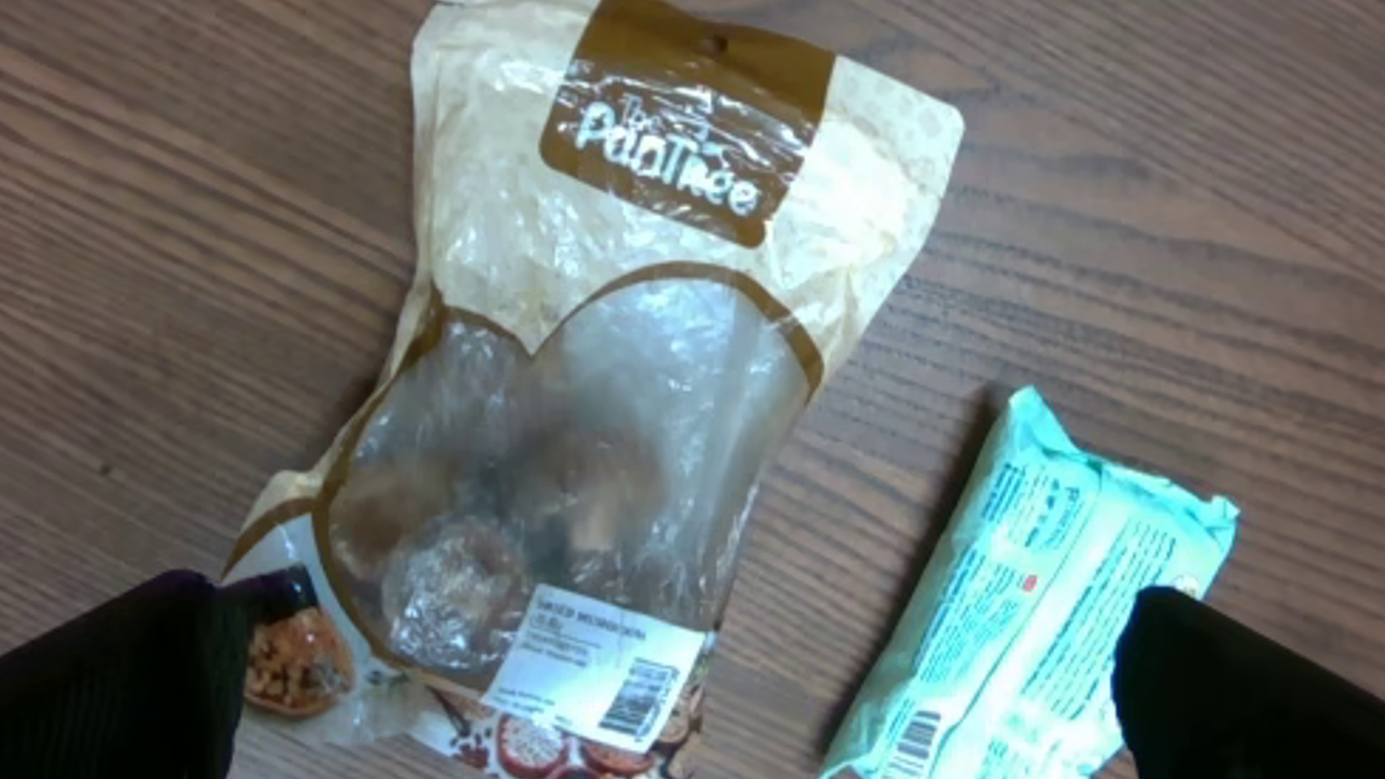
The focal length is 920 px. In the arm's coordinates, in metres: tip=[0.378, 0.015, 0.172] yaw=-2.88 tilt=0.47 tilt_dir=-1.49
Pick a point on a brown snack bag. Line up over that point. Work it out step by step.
Brown snack bag: at (684, 174)
Going straight down, the gripper lands at: (615, 433)
Error right in the image ≈ 0.018 m
Error up in the image ≈ 0.070 m
Image right, in the arm's axes = (cos(yaw), sin(yaw)) = (cos(-2.88), sin(-2.88)) = (-0.966, -0.259)
Image up, in the arm's axes = (-sin(yaw), cos(yaw)) = (0.259, -0.966)
Move = error right × image right + error up × image up = 0.018 × (-0.966, -0.259) + 0.070 × (0.259, -0.966) = (0.001, -0.072) m
Target = tip + move = (0.378, 0.015) + (0.001, -0.072) = (0.379, -0.057) m
Distance to move = √(0.001² + (-0.072)²) = 0.072 m
Already lined up (within 0.02 m)? 0.072 ≥ 0.02, so no
